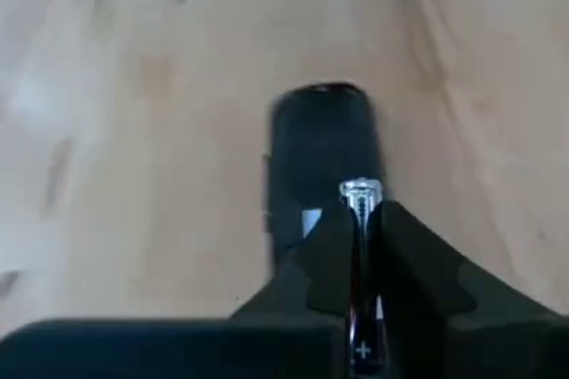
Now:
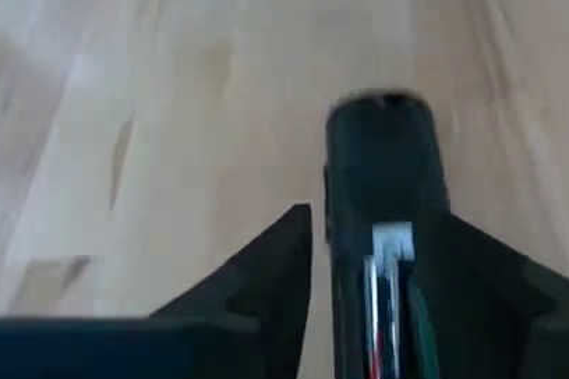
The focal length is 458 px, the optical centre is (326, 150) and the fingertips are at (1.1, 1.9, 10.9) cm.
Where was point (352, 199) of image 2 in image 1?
[292, 187]
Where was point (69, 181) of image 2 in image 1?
[6, 199]
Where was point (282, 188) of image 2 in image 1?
[221, 188]
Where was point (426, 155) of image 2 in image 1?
[365, 140]
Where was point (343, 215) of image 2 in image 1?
[284, 203]
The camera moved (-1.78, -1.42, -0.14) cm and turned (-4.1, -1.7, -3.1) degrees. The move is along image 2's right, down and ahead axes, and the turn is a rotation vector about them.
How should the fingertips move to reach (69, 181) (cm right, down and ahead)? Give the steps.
In image 1: (6, 199)
Lens distortion: small
Without the rotation = (6, 199) rotated by (4.1, 1.7, 3.1) degrees = (26, 149)
Disparity in x = 26 - 69 = -43 px
Pixels from centre = 26 - 326 = -300 px
Depth = (focal length × move right - pixels from centre × move ahead) / disparity = (458 × (-1.78) - (-300) × (-0.14)) / (-43) = (-815.24 - 42) / (-43) = -857.24 / (-43) = 19.9 cm
Right of the camera = (x - centre x) × depth / focal length = (69 - 326) × 19.9 / 458 = -11.2 cm
Down from the camera = (y - centre y) × depth / focal length = (181 - 150) × 19.9 / 458 = 1.3 cm
Offset = (right, down, depth) - fingertips = (-11.2, 1.3, 19.9) - (1.1, 1.9, 10.9) = (-12.3, -0.6, 9.0) cm
Between the fingers? no
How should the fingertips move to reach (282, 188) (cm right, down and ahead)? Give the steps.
In image 1: (221, 188)
Lens distortion: small
Without the rotation = (221, 188) rotated by (4.1, 1.7, 3.1) degrees = (234, 150)
Disparity in x = 234 - 282 = -48 px
Pixels from centre = 234 - 326 = -92 px
Depth = (focal length × move right - pixels from centre × move ahead) / disparity = (458 × (-1.78) - (-92) × (-0.14)) / (-48) = (-815.24 - 12.88) / (-48) = -828.12 / (-48) = 17.3 cm
Right of the camera = (x - centre x) × depth / focal length = (282 - 326) × 17.3 / 458 = -1.7 cm
Down from the camera = (y - centre y) × depth / focal length = (188 - 150) × 17.3 / 458 = 1.4 cm
Offset = (right, down, depth) - fingertips = (-1.7, 1.4, 17.3) - (1.1, 1.9, 10.9) = (-2.8, -0.5, 6.4) cm
Between the fingers? no
